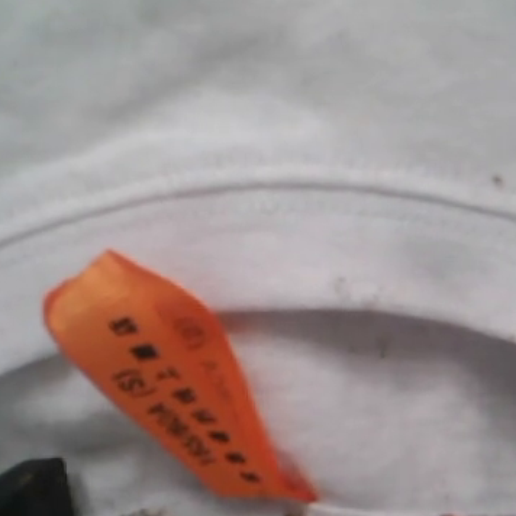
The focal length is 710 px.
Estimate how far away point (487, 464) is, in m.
0.125
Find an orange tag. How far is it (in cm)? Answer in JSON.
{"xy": [174, 332], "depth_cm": 10.5}
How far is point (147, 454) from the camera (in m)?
0.126
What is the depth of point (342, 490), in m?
0.126
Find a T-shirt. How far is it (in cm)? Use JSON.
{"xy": [493, 238], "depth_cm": 11.2}
